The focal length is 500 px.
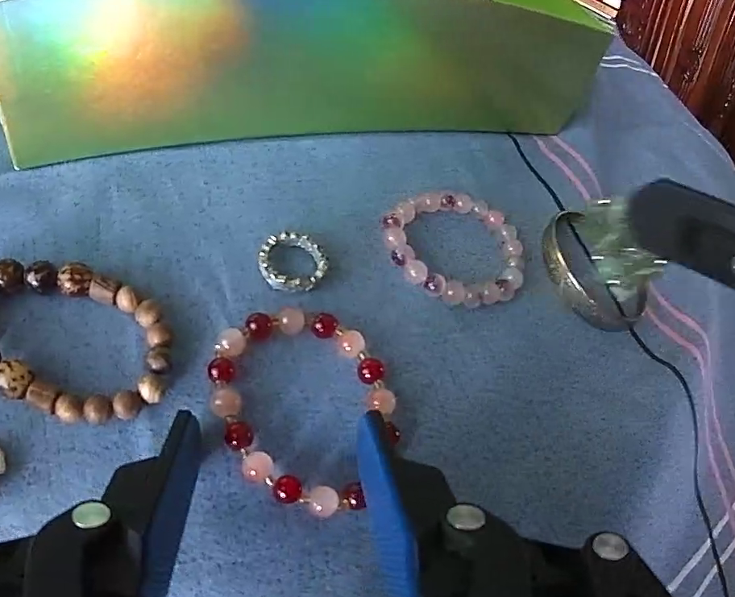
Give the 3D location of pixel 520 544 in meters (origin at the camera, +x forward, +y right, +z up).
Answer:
(0.074, 0.027, -0.041)

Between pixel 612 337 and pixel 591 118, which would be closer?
pixel 612 337

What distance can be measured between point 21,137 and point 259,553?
6.16 inches

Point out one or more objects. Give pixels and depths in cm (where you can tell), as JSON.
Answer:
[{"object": "brown wooden bead bracelet", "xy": [16, 379]}, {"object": "green box", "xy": [276, 76], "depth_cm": 16.5}, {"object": "small silver ring", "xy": [292, 283]}, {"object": "thin black cable", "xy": [671, 366]}, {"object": "red-and-pink bead bracelet", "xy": [222, 371]}, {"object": "metal bangle", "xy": [558, 262]}]

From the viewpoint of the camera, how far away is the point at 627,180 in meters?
0.264

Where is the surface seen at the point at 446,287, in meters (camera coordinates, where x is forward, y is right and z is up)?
(0.172, 0.028, 0.004)

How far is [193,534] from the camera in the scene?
109mm

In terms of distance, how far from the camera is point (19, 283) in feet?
0.409

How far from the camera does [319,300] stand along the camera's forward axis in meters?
0.158

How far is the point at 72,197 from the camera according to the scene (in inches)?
5.90

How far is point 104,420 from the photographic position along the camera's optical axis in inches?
4.54

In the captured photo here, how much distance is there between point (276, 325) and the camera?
14.8 cm

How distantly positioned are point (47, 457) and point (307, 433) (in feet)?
0.237

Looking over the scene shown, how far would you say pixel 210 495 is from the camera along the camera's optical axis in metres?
0.116

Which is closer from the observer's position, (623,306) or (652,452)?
(652,452)

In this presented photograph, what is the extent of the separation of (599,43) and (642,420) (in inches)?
6.92

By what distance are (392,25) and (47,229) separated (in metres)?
0.143

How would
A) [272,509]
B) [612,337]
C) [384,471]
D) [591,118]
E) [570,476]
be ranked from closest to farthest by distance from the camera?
1. [384,471]
2. [272,509]
3. [570,476]
4. [612,337]
5. [591,118]
